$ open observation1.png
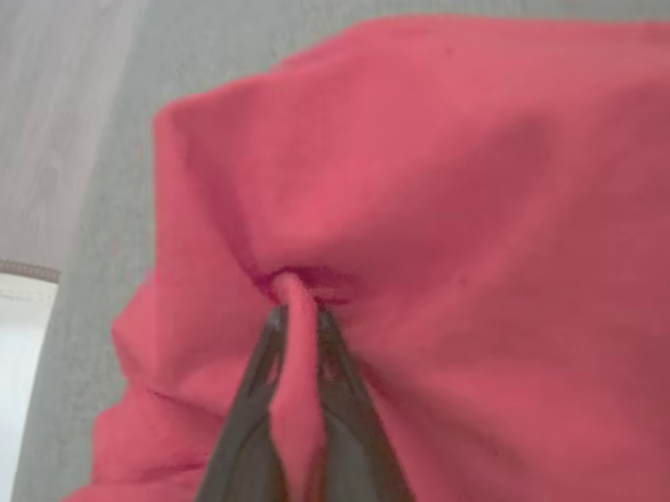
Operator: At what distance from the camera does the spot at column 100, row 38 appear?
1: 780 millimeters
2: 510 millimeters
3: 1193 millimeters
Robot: 1
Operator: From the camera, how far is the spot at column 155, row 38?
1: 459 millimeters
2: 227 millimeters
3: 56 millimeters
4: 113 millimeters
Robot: 2
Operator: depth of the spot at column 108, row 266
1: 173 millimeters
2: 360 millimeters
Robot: 1
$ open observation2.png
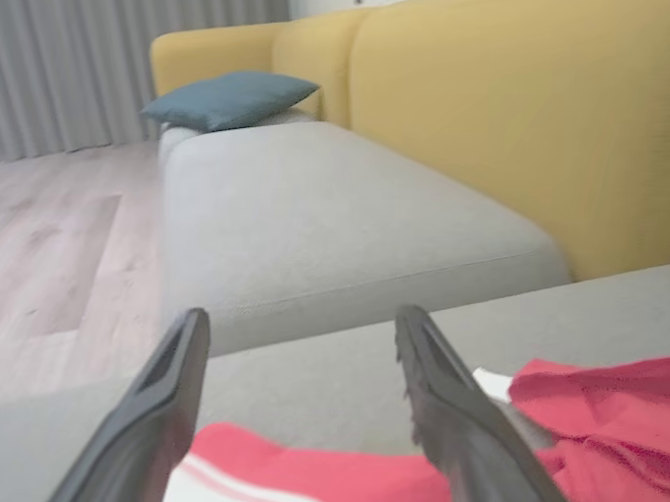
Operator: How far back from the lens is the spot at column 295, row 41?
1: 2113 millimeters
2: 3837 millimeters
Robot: 1
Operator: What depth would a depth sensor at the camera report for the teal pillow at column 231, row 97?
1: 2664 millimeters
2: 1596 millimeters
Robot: 2
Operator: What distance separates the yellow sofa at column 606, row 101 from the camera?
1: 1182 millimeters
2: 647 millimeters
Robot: 2
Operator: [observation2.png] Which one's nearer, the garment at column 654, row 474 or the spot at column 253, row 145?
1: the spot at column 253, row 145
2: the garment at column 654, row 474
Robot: 2
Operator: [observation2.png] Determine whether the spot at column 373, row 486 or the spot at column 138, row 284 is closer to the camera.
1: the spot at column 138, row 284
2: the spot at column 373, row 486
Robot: 2
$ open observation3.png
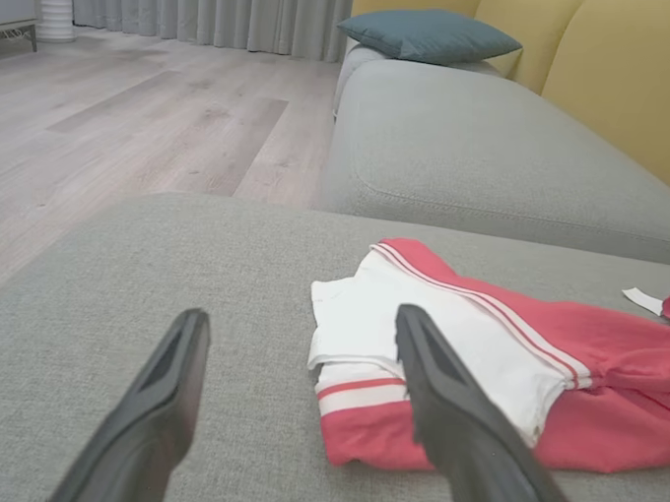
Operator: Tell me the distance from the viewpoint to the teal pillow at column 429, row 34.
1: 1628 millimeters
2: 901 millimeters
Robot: 1
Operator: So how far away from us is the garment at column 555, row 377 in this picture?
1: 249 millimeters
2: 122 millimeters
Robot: 1
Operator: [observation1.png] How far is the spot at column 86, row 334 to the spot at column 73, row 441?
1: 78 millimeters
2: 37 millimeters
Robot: 2
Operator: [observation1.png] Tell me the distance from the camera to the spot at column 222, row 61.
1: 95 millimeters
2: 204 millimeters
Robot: 2
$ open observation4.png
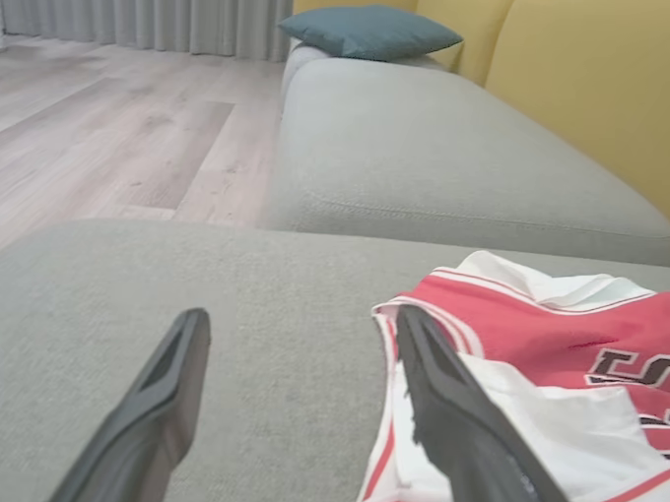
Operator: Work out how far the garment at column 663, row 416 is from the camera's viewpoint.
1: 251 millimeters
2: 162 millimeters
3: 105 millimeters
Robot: 1
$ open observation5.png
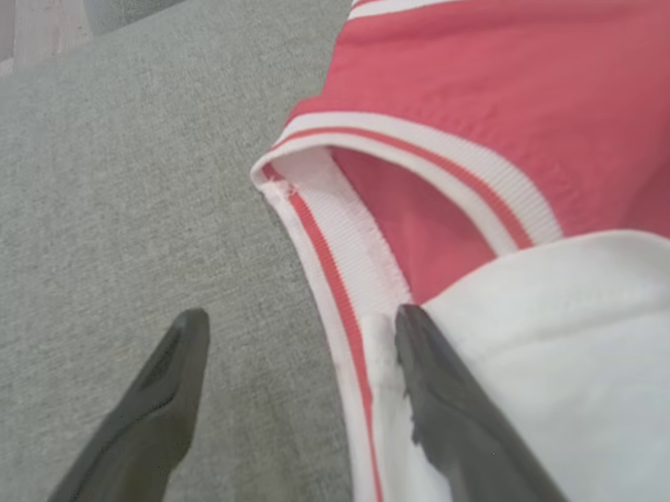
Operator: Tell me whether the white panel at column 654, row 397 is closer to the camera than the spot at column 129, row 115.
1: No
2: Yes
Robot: 2
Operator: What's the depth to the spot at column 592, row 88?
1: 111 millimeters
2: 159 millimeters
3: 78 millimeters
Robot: 1
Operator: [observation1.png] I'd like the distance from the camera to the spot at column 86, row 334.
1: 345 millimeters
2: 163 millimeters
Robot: 2
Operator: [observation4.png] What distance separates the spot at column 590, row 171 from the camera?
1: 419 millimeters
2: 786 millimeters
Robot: 2
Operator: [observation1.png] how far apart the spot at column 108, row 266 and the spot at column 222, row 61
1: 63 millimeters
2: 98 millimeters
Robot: 2
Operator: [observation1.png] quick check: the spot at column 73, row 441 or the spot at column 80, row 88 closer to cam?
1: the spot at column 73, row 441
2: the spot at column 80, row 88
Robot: 1
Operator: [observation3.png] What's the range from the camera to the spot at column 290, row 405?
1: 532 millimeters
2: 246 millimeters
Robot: 2
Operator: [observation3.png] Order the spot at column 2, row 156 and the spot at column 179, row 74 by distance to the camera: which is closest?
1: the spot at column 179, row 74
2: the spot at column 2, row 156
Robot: 2
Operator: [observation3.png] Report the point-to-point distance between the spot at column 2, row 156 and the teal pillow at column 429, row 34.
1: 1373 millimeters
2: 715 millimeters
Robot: 1
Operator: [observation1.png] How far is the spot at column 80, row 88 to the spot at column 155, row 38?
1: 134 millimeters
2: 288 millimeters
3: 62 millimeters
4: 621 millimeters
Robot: 4
